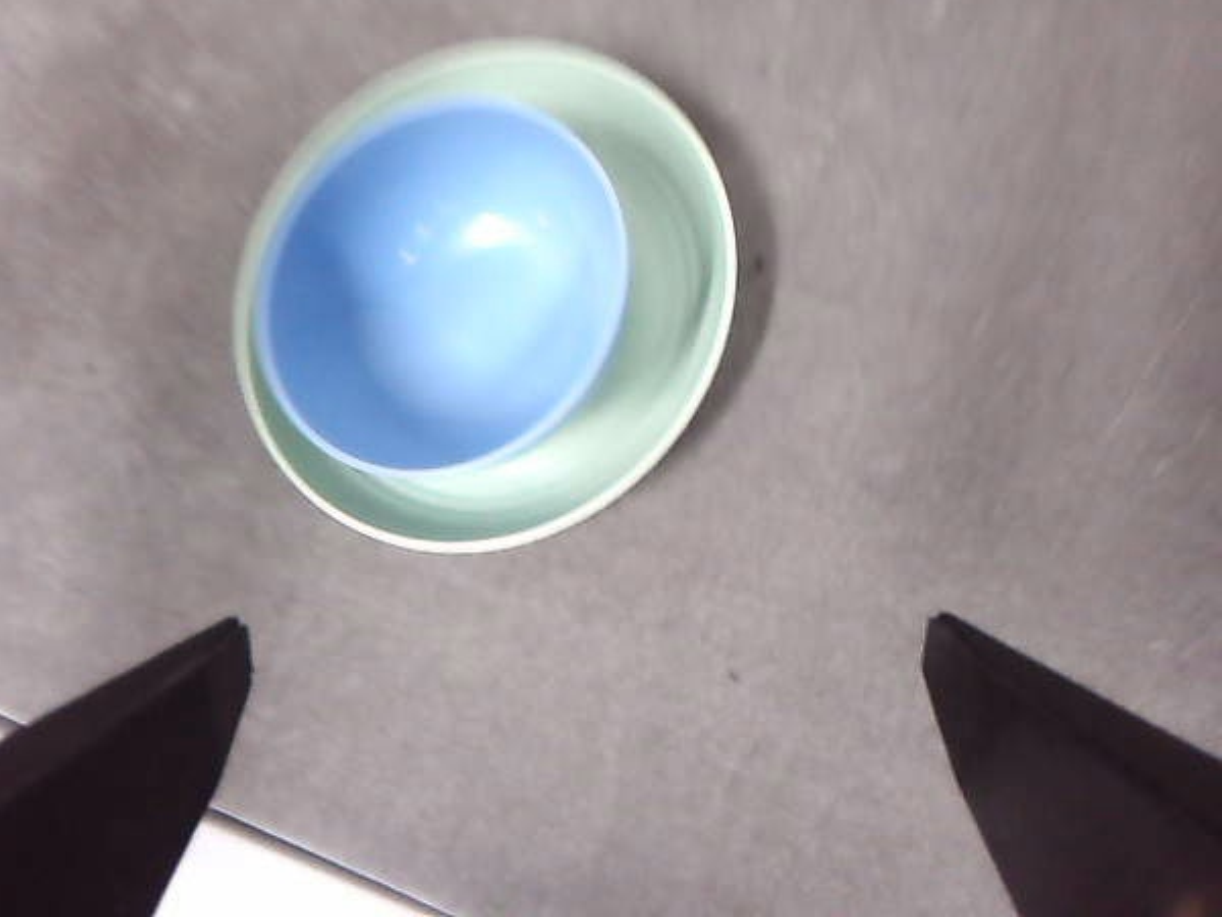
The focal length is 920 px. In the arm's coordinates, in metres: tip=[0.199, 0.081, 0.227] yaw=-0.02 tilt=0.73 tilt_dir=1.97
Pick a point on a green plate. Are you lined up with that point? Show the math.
Green plate: pixel (510, 504)
Spot straight below the gripper: (788, 675)
Error right in the image ≈ -0.098 m
Error up in the image ≈ 0.061 m
Image right, in the arm's axes = (cos(yaw), sin(yaw)) = (cos(-0.02), sin(-0.02)) = (1.000, -0.020)
Image up, in the arm's axes = (-sin(yaw), cos(yaw)) = (0.020, 1.000)
Move = error right × image right + error up × image up = -0.098 × (1.000, -0.020) + 0.061 × (0.020, 1.000) = (-0.097, 0.063) m
New position = tip + move = (0.199, 0.081) + (-0.097, 0.063) = (0.102, 0.144) m
Length of the move = √((-0.097)² + 0.063²) = 0.116 m
Lined up (within 0.02 m)? 0.116 ≥ 0.02, so no
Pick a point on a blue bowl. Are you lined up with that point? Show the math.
Blue bowl: pixel (445, 276)
Spot straight below the gripper: (788, 675)
Error right in the image ≈ -0.128 m
Error up in the image ≈ 0.155 m
Image right, in the arm's axes = (cos(yaw), sin(yaw)) = (cos(-0.02), sin(-0.02)) = (1.000, -0.020)
Image up, in the arm's axes = (-sin(yaw), cos(yaw)) = (0.020, 1.000)
Move = error right × image right + error up × image up = -0.128 × (1.000, -0.020) + 0.155 × (0.020, 1.000) = (-0.125, 0.158) m
New position = tip + move = (0.199, 0.081) + (-0.125, 0.158) = (0.074, 0.239) m
Length of the move = √((-0.125)² + 0.158²) = 0.201 m
Lined up (within 0.02 m)? 0.201 ≥ 0.02, so no
